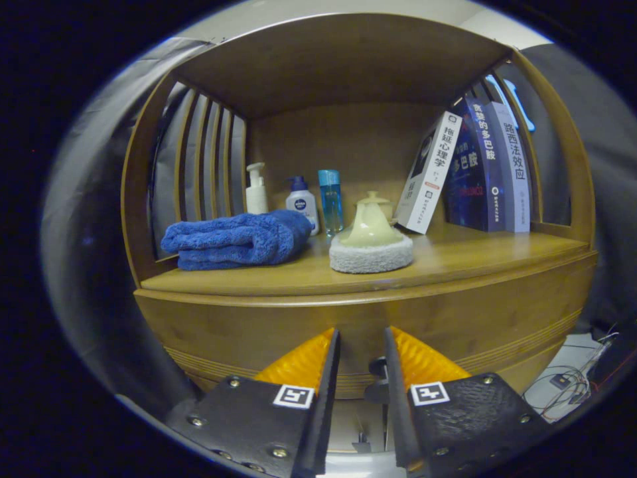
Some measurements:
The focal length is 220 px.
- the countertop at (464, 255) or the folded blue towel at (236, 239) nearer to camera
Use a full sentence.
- Depth-wise, of the countertop at (464, 255) and the folded blue towel at (236, 239), the nearer is the countertop.
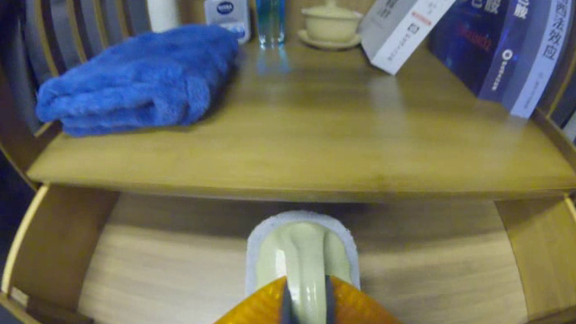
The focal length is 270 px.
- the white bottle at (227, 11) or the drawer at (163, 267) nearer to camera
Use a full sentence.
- Depth-wise, of the white bottle at (227, 11) and the drawer at (163, 267), the nearer is the drawer.
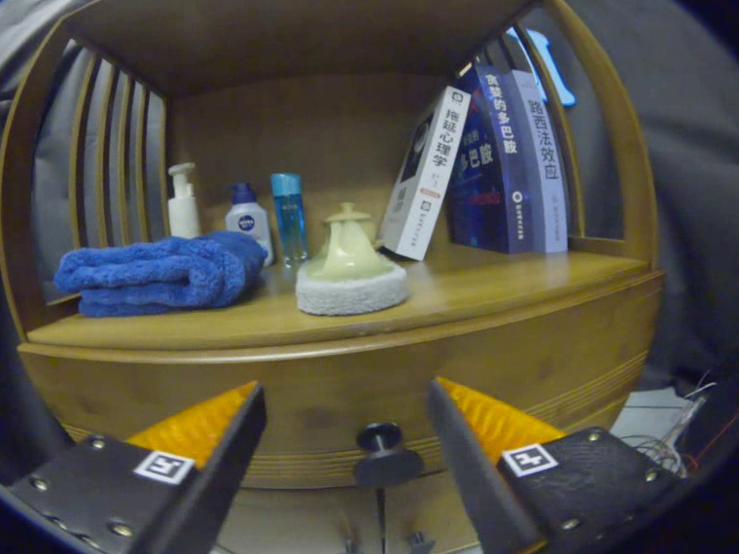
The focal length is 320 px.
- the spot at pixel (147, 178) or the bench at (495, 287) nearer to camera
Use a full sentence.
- Depth-wise, of the spot at pixel (147, 178) and the bench at (495, 287), the nearer is the bench at (495, 287).
